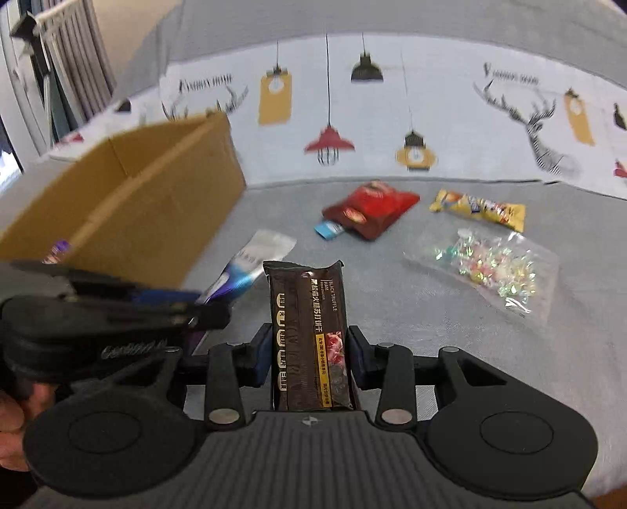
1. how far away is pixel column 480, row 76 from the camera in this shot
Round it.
The camera is 39 cm from pixel column 480, row 76.
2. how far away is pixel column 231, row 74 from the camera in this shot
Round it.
The camera is 47 cm from pixel column 231, row 74.
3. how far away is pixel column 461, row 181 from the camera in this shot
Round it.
The camera is 37 cm from pixel column 461, row 181.
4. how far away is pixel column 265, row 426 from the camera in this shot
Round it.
The camera is 5 cm from pixel column 265, row 426.
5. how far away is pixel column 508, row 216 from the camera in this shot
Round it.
The camera is 28 cm from pixel column 508, row 216.
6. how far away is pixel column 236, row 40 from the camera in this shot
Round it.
The camera is 46 cm from pixel column 236, row 40.
